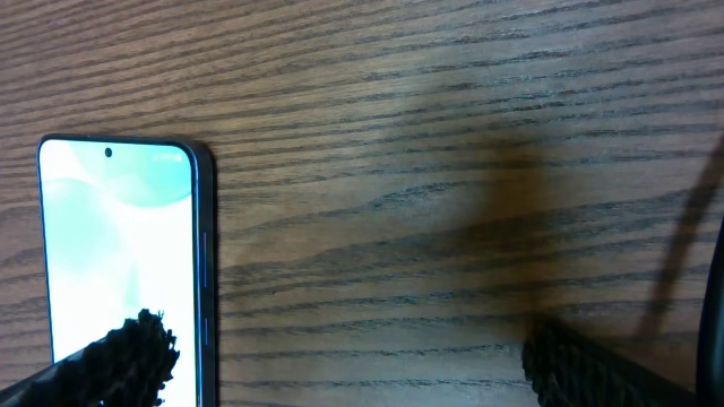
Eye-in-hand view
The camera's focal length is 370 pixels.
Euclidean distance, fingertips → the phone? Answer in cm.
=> 9.3 centimeters
